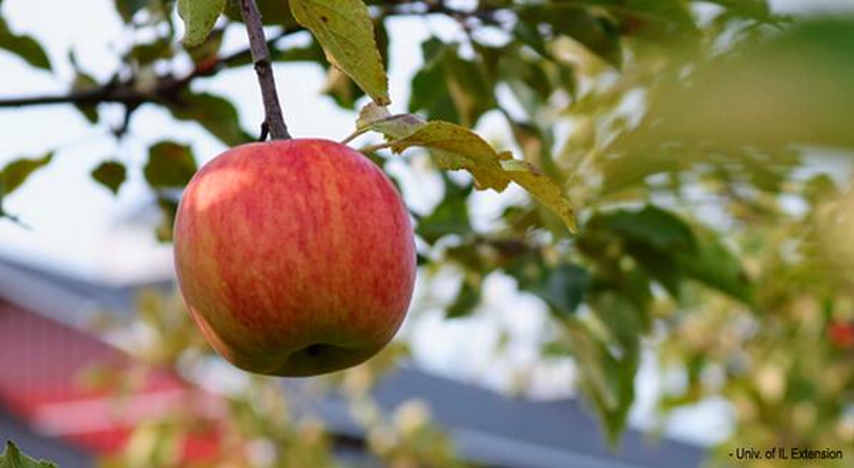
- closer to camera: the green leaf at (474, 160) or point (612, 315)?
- Depth-wise, of the green leaf at (474, 160) and point (612, 315), the nearer is the green leaf at (474, 160).
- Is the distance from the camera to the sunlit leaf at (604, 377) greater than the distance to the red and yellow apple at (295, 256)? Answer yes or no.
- yes
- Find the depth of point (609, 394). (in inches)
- Point (609, 394) is at a depth of 38.6 inches.
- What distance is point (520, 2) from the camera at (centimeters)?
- The estimated depth of point (520, 2) from the camera is 86.4 centimeters.
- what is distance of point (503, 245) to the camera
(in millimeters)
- The estimated depth of point (503, 245) from the camera is 986 millimeters.
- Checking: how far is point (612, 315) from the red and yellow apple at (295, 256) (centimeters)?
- Between point (612, 315) and the red and yellow apple at (295, 256), the distance is 40.4 centimeters.
